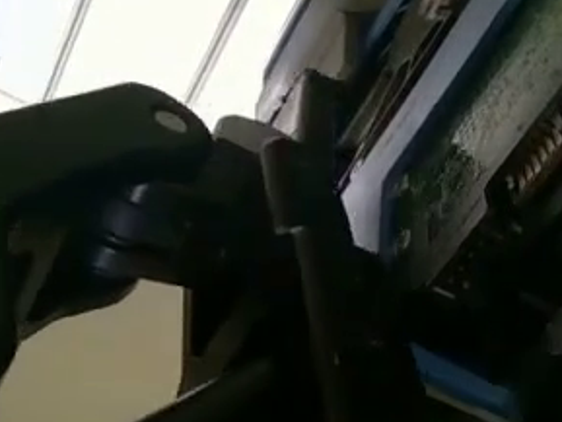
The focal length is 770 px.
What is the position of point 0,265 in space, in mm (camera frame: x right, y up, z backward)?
(-27, -5, -78)

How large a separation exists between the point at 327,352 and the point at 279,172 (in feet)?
0.130

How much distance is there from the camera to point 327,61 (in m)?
0.211

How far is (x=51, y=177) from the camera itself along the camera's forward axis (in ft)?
0.300

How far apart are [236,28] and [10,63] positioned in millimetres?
73

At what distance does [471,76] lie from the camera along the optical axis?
0.376 ft

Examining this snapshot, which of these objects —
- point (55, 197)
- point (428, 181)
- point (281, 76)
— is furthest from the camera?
point (281, 76)

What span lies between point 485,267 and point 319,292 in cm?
2.4

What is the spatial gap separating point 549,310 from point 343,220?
0.031 m

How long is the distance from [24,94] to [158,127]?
161 mm

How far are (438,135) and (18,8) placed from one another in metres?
0.165

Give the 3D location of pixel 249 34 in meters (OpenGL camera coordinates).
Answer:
(-0.009, 0.053, -0.232)

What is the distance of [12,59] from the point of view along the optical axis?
0.247m

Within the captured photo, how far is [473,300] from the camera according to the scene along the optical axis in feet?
0.335

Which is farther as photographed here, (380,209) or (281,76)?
(281,76)

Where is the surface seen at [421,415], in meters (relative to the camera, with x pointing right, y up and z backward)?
(0.015, -0.021, -0.079)

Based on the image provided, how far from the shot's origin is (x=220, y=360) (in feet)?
0.333

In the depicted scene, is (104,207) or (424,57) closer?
(104,207)

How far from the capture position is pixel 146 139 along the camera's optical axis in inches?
4.12

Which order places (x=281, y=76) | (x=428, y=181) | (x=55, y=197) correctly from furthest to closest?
(x=281, y=76) → (x=428, y=181) → (x=55, y=197)

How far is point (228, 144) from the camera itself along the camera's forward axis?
12.1 cm

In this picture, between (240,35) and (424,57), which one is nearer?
(424,57)

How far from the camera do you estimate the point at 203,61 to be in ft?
0.785
